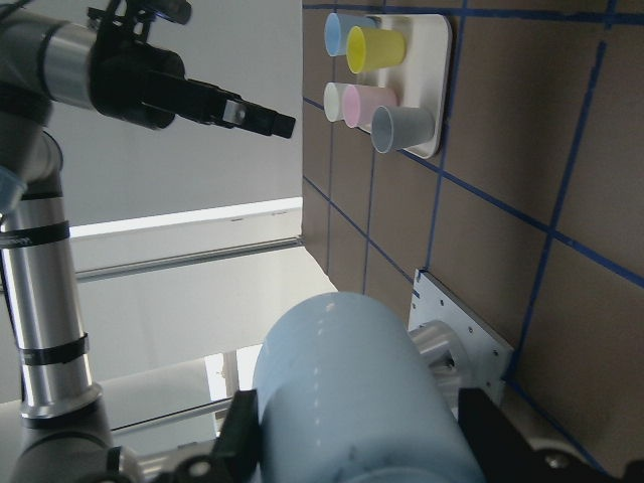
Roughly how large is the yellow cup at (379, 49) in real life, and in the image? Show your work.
Actual span ≈ 10.2 cm
Endpoints: (347, 49), (405, 49)
Span in the image = 405 − 347 = 58 px
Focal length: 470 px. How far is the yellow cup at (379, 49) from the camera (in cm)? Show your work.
Distance = focal length × actual span ÷ span in the image = 470 × 10.2 ÷ 58 = 82.7 cm
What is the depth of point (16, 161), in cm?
43.9
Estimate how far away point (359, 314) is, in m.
0.18
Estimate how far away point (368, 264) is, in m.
1.10
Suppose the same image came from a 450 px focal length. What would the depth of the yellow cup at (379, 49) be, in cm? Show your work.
Distance = focal length × actual span ÷ span in the image = 450 × 10.2 ÷ 58 = 79.1 cm
